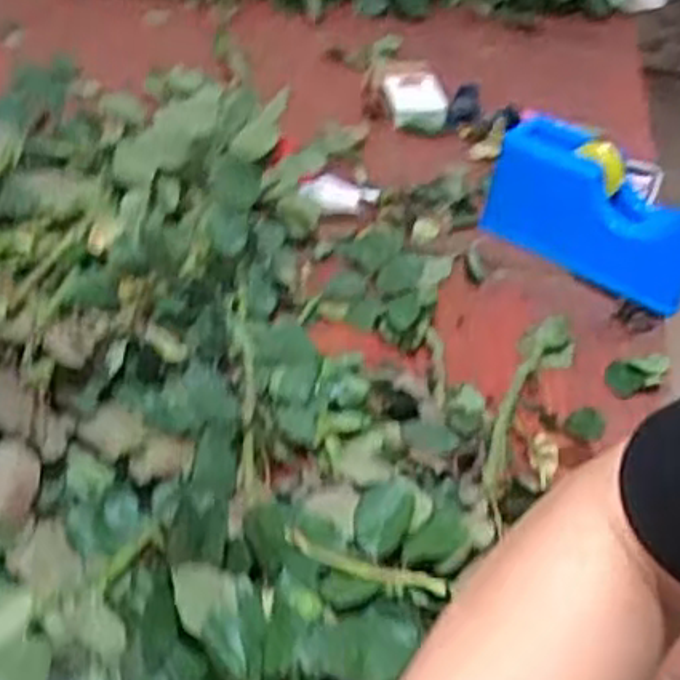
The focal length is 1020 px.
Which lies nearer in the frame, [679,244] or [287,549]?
[287,549]

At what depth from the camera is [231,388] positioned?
73.3 centimetres

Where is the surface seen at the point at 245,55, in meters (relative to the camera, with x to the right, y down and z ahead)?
(-0.115, -0.338, 1.248)

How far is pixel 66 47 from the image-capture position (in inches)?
55.02

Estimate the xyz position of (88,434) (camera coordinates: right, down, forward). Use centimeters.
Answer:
(-16.8, 6.3, 66.8)

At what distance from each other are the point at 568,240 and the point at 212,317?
0.36 metres

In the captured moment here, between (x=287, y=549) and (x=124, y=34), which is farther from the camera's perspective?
(x=124, y=34)

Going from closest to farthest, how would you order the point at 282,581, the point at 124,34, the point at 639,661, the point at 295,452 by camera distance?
the point at 639,661 < the point at 282,581 < the point at 295,452 < the point at 124,34

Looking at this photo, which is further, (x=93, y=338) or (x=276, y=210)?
(x=276, y=210)

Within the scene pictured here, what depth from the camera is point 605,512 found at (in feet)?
1.20

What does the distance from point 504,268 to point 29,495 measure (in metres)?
0.52

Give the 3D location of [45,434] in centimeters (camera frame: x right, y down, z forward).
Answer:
(-19.3, 6.2, 65.5)

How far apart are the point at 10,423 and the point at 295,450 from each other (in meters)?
0.20

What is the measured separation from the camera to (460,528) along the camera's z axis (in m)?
0.62

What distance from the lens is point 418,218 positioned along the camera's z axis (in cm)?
99.3

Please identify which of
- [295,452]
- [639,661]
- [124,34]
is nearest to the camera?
[639,661]

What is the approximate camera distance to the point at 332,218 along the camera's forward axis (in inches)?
38.54

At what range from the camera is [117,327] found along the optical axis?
733mm

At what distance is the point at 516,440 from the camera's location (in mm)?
773

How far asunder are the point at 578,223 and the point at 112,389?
0.45 m

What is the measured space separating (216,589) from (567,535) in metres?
0.24

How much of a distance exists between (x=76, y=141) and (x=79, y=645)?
22.33 inches

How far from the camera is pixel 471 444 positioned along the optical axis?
72.7 cm
